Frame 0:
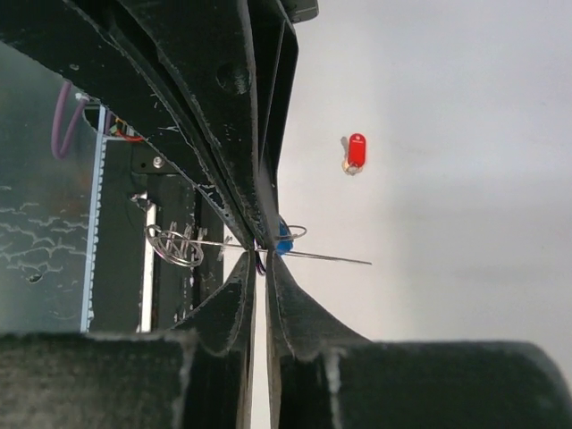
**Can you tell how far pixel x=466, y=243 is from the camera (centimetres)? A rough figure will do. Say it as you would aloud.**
Fifty-one centimetres

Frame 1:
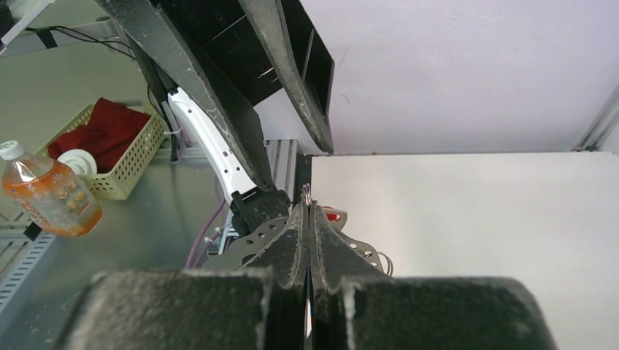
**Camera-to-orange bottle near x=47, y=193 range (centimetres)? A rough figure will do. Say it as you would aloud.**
Fifty-two centimetres

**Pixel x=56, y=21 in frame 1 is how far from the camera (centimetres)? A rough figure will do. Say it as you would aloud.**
Fifty-six centimetres

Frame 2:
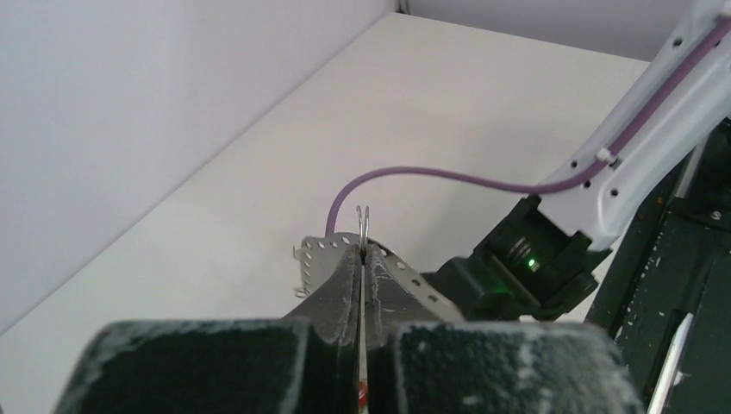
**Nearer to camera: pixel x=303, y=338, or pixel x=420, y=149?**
Pixel x=303, y=338

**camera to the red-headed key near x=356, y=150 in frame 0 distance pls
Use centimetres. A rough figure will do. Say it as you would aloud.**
Fifty-one centimetres

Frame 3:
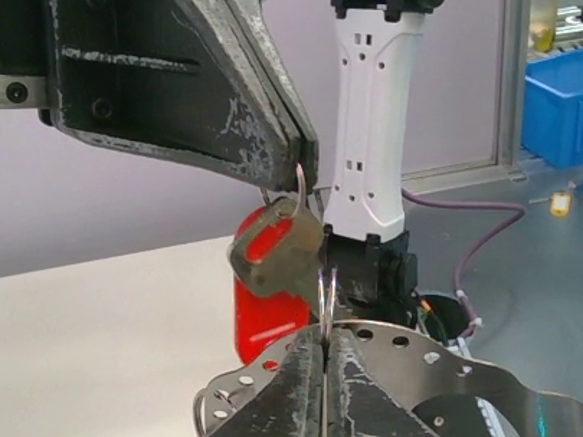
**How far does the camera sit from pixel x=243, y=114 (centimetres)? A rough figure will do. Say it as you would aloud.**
Fifteen centimetres

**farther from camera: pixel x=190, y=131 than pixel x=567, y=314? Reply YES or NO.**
NO

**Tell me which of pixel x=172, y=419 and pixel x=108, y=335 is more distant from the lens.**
Pixel x=108, y=335

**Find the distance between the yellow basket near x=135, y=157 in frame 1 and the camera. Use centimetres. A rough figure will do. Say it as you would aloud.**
Sixty-nine centimetres

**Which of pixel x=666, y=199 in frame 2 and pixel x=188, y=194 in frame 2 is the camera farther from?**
Pixel x=188, y=194 in frame 2

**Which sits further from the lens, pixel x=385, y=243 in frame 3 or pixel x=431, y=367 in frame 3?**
Pixel x=385, y=243 in frame 3

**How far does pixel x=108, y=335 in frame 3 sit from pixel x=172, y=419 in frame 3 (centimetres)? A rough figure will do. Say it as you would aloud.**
Seventeen centimetres

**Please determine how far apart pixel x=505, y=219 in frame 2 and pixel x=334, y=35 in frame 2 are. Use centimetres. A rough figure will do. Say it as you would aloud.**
Seventy-five centimetres

